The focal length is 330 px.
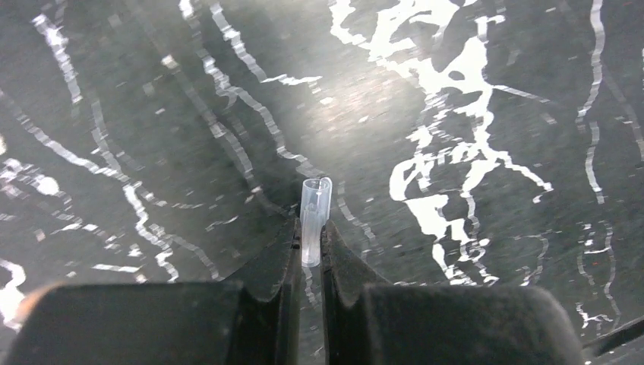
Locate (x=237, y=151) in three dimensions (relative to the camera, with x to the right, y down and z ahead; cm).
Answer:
(-3.2, -1.4, 13.4)

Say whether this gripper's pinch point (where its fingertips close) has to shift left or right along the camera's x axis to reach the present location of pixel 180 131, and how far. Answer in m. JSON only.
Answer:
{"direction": "left", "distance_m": 0.050}

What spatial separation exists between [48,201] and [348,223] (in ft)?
0.414

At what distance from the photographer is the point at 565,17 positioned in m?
0.134

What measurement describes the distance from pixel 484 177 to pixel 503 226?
0.036 m

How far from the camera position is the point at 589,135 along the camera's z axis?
161 mm

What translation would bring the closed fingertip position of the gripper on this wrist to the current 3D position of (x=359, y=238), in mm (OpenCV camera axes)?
(24, 8, 14)

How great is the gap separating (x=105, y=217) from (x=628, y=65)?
0.241 metres

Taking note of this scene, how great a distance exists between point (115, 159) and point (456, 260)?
0.173 m

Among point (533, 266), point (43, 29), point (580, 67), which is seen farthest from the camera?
point (533, 266)

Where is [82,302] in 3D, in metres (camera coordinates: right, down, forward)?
(-0.024, 0.012, 0.033)

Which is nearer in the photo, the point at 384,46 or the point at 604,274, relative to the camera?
the point at 384,46

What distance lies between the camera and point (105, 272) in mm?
147

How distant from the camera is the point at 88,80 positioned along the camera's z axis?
0.113m

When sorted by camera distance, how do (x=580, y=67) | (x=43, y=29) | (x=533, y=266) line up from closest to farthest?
(x=43, y=29)
(x=580, y=67)
(x=533, y=266)

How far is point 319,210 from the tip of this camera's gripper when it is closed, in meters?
0.008

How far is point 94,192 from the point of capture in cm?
13.0

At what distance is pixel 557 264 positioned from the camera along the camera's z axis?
7.81 inches

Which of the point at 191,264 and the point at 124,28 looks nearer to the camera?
the point at 124,28

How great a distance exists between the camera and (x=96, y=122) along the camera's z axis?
0.393ft

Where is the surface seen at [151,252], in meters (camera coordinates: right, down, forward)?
(-0.074, 0.030, 0.147)

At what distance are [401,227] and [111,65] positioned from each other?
14.0 cm

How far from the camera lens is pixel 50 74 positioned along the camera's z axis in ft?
0.363

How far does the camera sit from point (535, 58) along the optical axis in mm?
139

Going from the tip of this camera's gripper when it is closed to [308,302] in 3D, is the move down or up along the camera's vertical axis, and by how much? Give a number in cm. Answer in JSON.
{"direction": "down", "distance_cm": 4.5}

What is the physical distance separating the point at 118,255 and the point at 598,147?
0.781 ft

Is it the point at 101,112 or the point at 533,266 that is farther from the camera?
the point at 533,266
